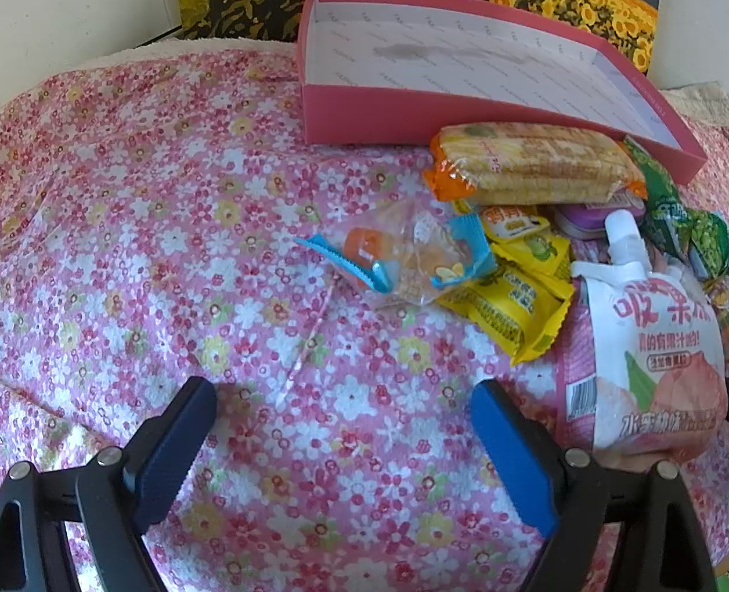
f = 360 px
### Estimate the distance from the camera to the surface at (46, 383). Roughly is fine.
around 10 cm

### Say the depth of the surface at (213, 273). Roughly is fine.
around 12 cm

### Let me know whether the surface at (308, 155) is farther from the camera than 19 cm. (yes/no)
no

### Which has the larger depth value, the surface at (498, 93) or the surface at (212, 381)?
the surface at (498, 93)

